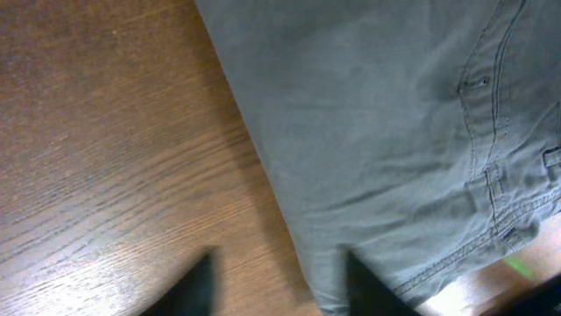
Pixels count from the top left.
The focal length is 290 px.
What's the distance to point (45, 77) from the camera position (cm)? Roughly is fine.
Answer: 14 centimetres.
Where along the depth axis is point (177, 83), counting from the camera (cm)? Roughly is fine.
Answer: 16 centimetres.
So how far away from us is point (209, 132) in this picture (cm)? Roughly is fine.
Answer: 17 centimetres.
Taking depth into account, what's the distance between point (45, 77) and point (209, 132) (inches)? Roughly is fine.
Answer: 3 inches.
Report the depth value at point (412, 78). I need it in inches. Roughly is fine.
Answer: 7 inches.
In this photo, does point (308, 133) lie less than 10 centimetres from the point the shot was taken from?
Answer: Nope.
